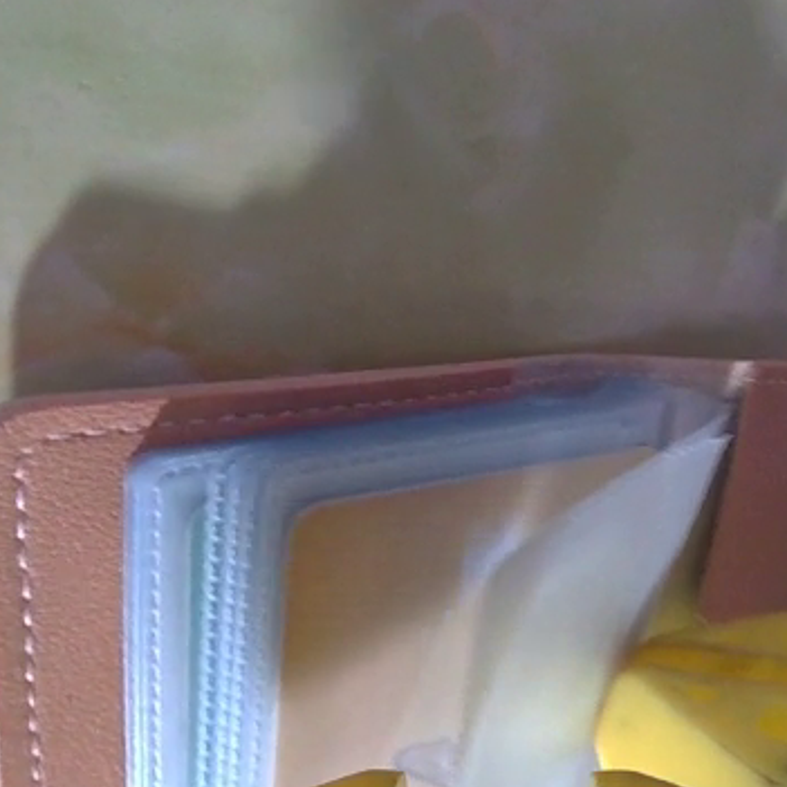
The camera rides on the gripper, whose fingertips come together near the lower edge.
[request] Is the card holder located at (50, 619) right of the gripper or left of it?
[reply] Left
